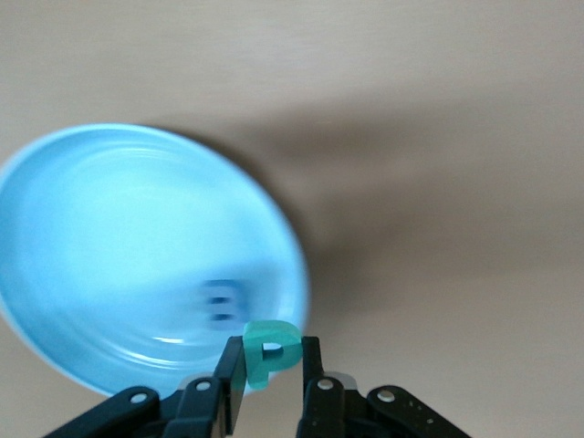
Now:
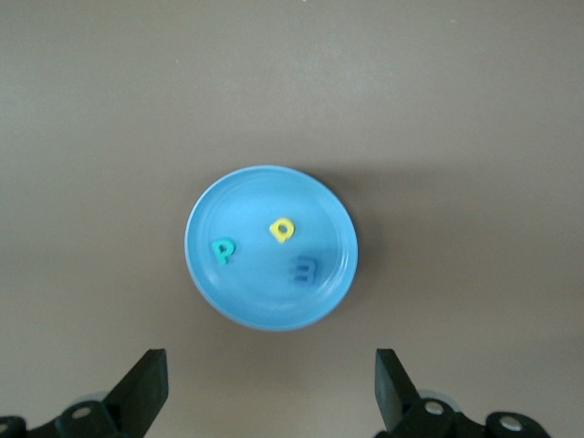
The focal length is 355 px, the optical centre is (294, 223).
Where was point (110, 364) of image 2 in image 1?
out of view
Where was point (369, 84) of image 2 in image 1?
out of view
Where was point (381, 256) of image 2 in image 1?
[353, 263]
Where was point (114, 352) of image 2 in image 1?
out of view
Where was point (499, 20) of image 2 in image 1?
out of view
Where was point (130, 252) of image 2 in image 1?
out of view
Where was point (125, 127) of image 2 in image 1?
out of view
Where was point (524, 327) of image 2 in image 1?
out of view
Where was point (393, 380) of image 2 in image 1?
on the gripper
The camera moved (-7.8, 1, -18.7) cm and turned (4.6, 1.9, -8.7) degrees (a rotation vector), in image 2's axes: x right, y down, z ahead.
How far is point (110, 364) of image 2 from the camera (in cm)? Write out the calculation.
Match in image 1: out of view, so can't triangulate
Depth ≈ 49.2 cm
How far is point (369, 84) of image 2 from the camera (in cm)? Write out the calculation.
Match in image 1: out of view, so can't triangulate
Depth ≈ 36.8 cm
